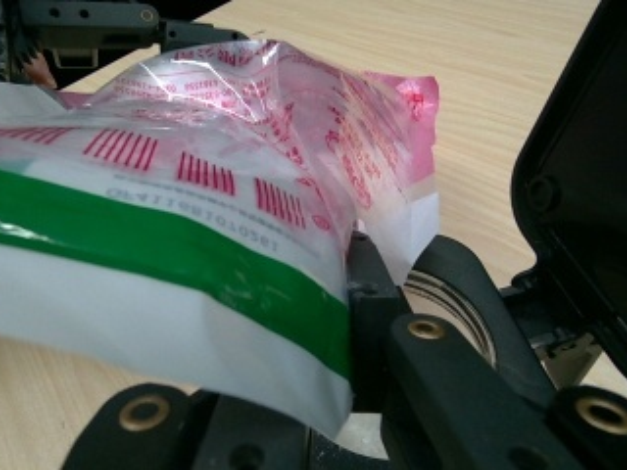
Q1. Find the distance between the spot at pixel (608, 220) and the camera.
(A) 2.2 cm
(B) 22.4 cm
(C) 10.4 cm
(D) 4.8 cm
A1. C

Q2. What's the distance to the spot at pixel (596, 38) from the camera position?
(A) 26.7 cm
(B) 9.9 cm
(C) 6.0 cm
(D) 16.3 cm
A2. B

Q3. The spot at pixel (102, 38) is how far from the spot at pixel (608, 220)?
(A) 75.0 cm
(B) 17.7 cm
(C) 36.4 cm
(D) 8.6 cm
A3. B

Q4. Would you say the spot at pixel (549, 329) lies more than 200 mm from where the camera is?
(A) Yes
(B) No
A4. B

